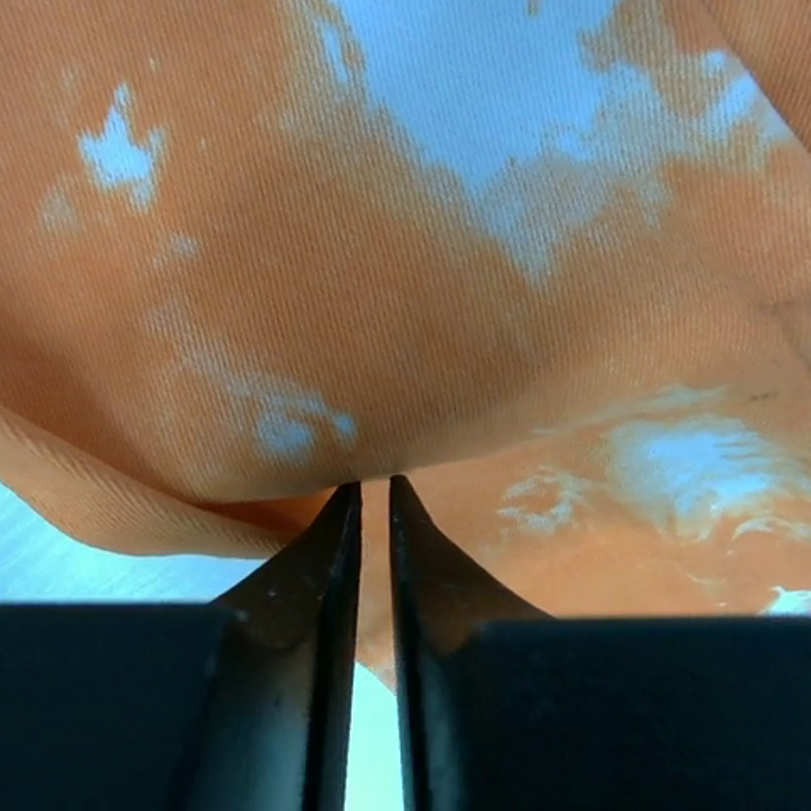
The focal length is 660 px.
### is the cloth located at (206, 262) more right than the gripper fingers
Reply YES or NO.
NO

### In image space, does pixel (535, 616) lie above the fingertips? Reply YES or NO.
NO

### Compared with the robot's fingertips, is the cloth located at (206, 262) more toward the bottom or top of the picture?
top

